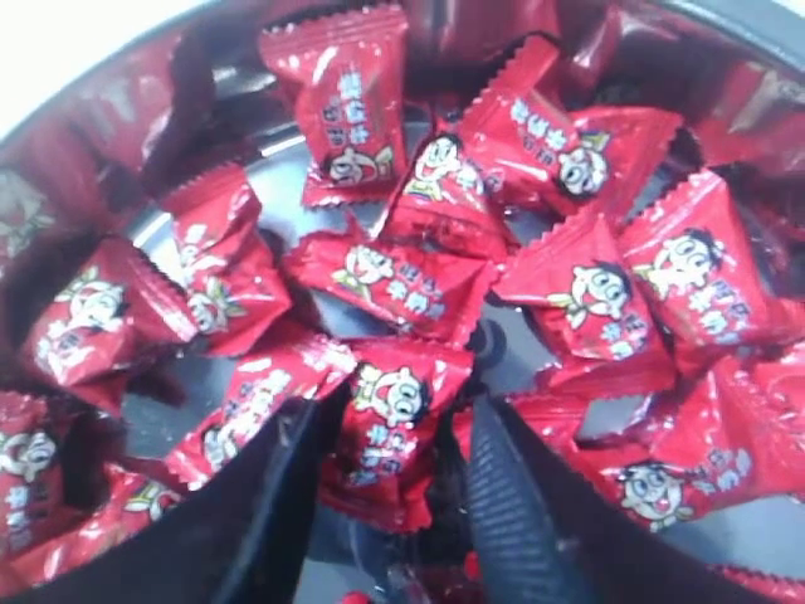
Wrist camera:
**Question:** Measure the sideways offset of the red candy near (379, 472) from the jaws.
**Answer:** Left by 0.4 centimeters.

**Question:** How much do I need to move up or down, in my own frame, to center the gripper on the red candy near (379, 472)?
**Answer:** Down by 0.8 centimeters.

